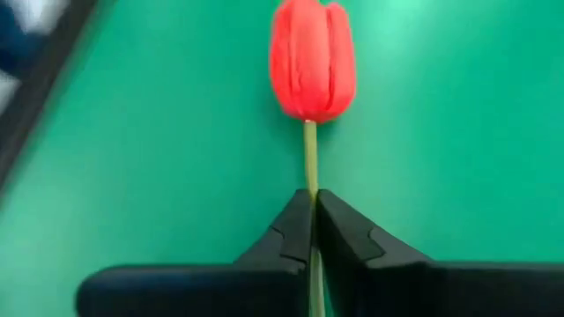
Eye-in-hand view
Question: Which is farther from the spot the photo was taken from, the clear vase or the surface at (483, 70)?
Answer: This image doesn't seem to have a clear vase in it.

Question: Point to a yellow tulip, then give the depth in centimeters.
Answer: No yellow tulip in view, so I can't say.

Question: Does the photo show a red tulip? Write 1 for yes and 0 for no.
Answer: 1

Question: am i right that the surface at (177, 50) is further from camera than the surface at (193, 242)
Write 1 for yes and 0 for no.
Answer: 1

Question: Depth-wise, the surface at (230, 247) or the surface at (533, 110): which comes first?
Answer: From the camera's viewpoint, the closer of the surface at (230, 247) and the surface at (533, 110) is the surface at (230, 247).

